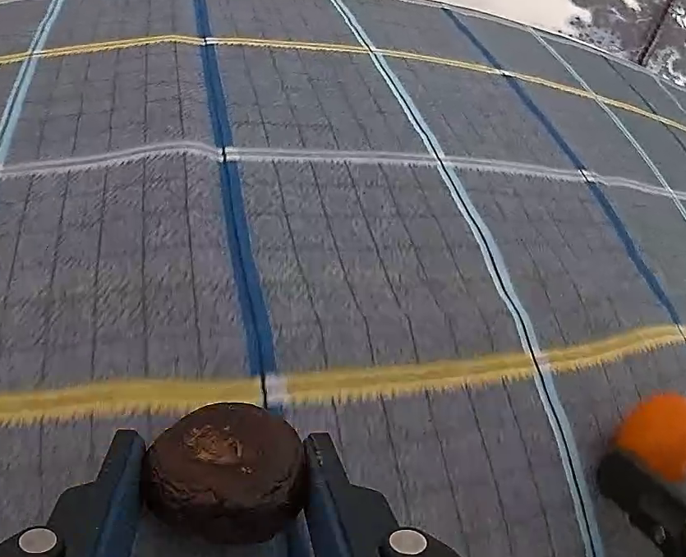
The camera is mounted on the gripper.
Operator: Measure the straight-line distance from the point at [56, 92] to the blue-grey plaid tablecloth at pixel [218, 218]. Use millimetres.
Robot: ~123 mm
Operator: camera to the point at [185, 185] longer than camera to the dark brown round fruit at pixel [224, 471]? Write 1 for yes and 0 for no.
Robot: 1
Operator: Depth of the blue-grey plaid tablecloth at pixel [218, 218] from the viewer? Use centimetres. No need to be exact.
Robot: ~18 cm
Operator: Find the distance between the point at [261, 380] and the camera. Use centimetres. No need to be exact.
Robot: ~15 cm
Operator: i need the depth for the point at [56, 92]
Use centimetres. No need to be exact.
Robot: ~21 cm
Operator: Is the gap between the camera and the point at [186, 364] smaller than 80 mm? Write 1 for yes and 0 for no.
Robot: 0
